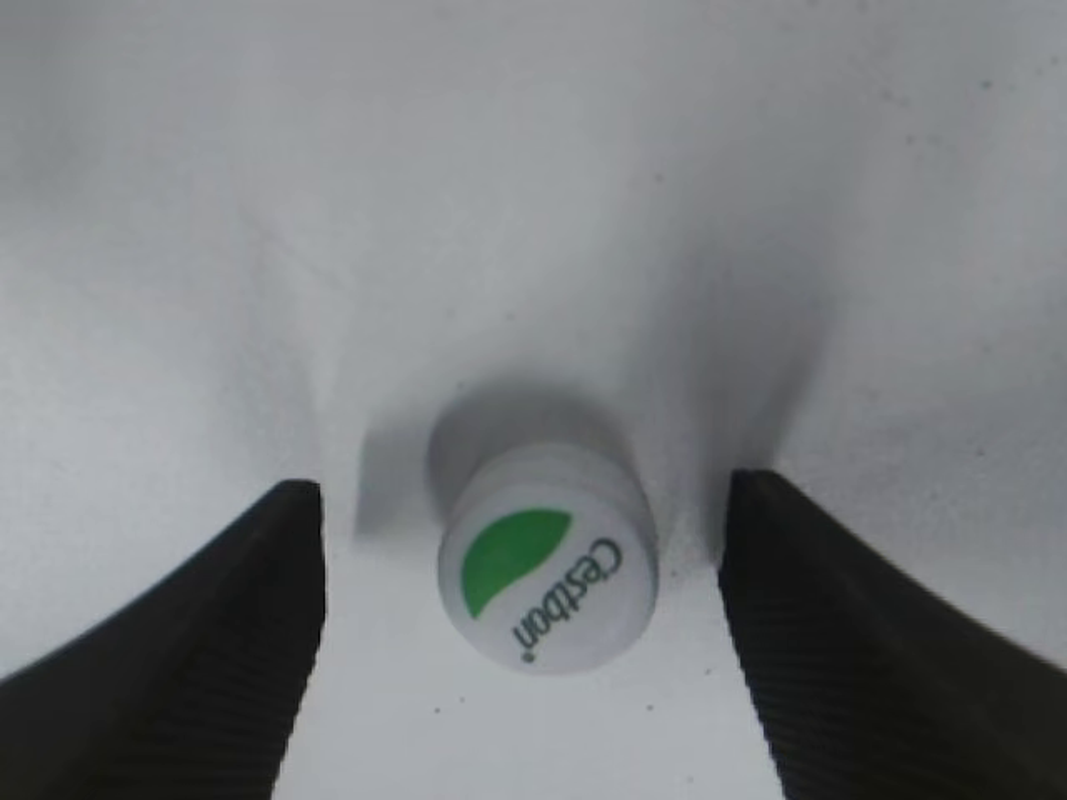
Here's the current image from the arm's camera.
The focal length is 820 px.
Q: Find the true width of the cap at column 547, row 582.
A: The cap at column 547, row 582 is roughly 2.9 cm across.
